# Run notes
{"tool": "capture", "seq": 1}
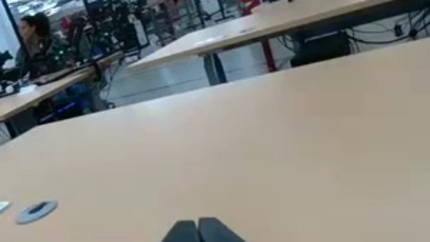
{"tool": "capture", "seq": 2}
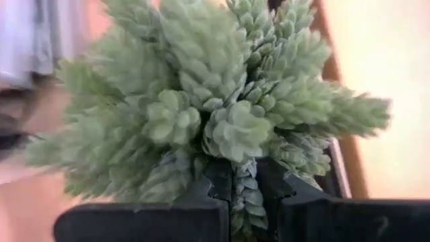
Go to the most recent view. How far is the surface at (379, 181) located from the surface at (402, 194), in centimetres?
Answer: I get 4.3 cm.
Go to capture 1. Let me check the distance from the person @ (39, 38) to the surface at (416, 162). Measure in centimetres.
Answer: Looks like 349.0 cm.
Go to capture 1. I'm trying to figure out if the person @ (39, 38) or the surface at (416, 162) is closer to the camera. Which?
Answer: Pretty sure it's the surface at (416, 162).
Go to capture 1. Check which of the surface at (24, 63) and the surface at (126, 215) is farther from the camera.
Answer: The surface at (24, 63) is the more distant one.
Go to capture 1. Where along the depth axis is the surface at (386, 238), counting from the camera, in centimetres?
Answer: Close to 40.8 cm.
